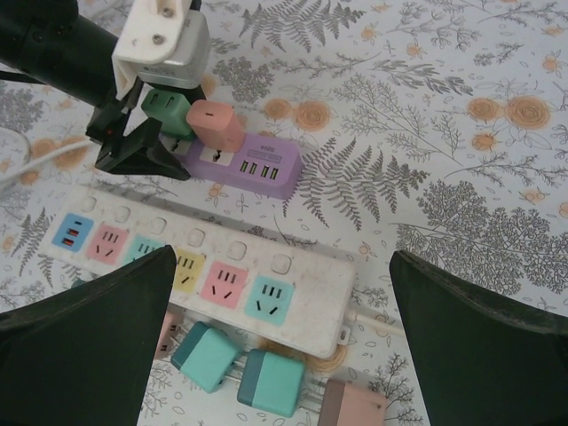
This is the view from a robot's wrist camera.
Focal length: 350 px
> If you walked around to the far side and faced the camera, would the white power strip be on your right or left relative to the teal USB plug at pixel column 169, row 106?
left
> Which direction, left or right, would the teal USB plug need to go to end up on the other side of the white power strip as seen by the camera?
right
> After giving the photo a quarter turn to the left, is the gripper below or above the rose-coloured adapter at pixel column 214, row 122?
above
